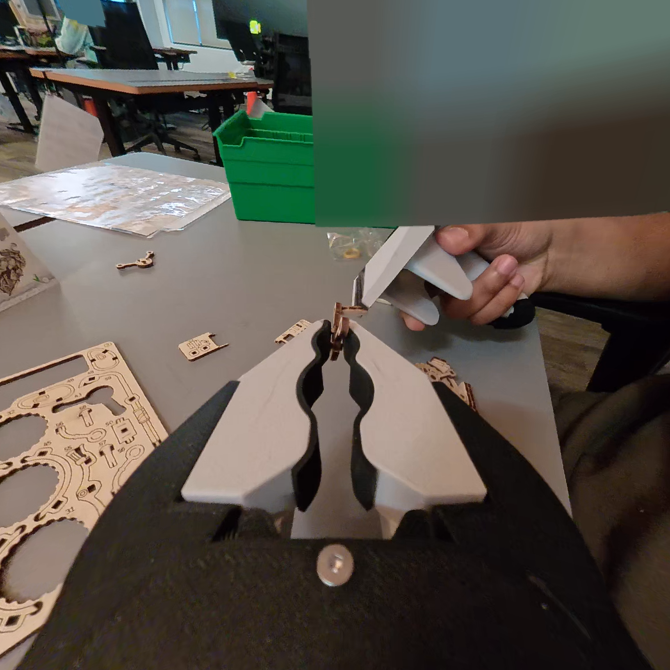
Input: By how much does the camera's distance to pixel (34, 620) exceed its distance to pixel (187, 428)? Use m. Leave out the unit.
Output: 0.047
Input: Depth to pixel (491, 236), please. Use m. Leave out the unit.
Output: 0.210
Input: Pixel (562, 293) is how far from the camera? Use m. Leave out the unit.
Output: 0.319
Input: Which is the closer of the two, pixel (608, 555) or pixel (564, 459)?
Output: pixel (608, 555)
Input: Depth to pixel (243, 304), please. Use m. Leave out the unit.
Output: 0.305
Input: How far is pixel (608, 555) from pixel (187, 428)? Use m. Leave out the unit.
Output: 0.224
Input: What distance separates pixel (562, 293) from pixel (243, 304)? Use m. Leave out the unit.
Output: 0.321
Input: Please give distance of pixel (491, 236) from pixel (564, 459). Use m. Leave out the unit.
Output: 0.170
